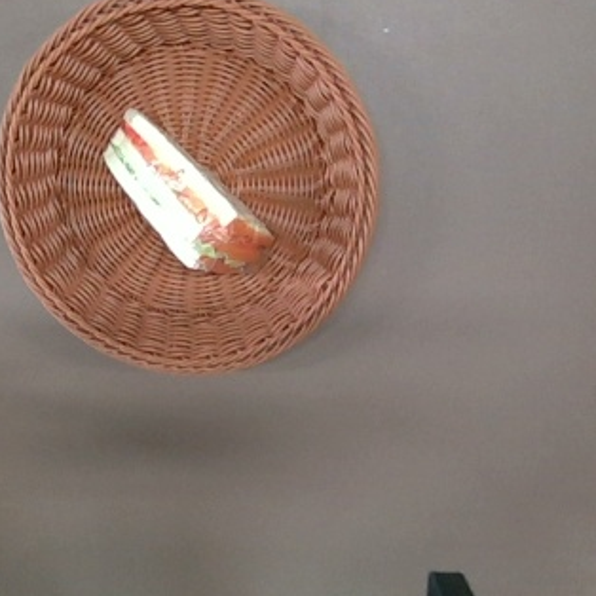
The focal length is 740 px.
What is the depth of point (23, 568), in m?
0.716
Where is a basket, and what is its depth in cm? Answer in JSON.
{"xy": [76, 281], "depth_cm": 60.6}
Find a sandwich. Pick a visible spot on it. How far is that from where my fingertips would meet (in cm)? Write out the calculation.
Where the fingertips would meet: pixel (216, 583), depth ≈ 16.3 cm
Sandwich: pixel (186, 192), depth ≈ 51.4 cm
Forward = object depth - fingertip depth = 51.4 - 16.3 = 35.1 cm
Right of the fingertips ≈ -4.7 cm
Down from the fingertips ≈ -16.1 cm
Total distance = sqrt(forward^2 + right^2 + down^2) = sqrt(35.1^2 + (-4.7)^2 + (-16.1)^2) = 38.9 cm
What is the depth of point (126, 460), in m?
0.683
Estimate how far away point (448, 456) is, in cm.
67.6
